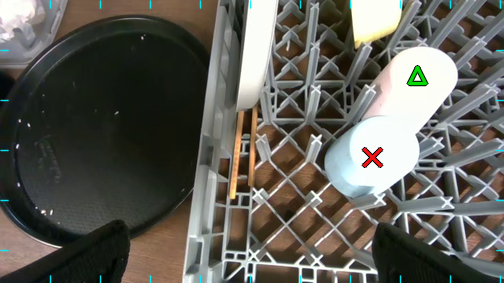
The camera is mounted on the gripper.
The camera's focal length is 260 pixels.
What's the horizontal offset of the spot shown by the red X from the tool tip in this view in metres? 0.103 m to the right.
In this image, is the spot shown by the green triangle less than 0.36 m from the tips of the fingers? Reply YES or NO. YES.
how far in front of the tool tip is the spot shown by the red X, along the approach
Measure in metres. 0.120 m.
